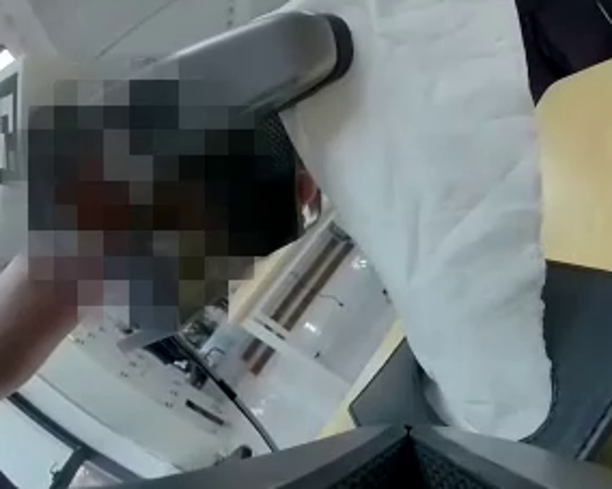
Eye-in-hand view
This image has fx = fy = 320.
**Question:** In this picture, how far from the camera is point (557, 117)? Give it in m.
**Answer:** 0.30 meters

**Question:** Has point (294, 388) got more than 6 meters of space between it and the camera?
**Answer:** no

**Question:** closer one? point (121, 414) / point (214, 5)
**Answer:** point (121, 414)

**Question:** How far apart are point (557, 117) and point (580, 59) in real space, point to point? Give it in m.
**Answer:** 0.55 meters

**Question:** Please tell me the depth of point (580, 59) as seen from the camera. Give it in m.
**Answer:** 0.56 meters

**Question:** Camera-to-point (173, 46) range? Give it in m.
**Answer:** 3.20 meters

